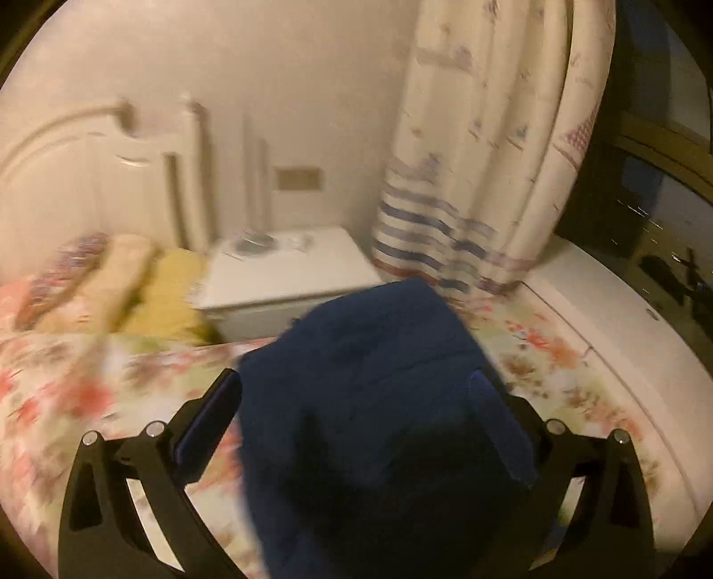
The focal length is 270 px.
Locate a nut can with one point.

not in view

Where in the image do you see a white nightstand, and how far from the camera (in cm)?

[285, 276], 76.4 cm

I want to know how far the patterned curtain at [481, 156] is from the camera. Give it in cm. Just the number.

53.9

